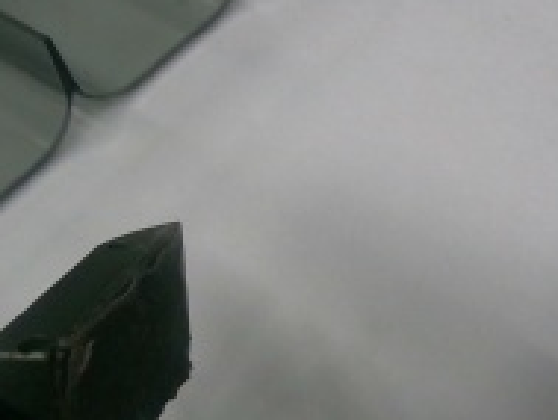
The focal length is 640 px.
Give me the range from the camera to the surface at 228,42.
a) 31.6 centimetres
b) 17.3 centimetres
b) 17.3 centimetres
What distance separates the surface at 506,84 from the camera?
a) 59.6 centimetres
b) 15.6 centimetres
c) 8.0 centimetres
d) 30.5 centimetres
b) 15.6 centimetres
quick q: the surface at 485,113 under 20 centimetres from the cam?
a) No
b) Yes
b) Yes
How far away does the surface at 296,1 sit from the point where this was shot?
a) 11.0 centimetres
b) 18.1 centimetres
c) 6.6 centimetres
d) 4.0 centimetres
b) 18.1 centimetres
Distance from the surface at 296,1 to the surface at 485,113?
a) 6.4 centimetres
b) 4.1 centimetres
a) 6.4 centimetres
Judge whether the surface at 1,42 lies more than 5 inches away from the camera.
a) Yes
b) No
a) Yes
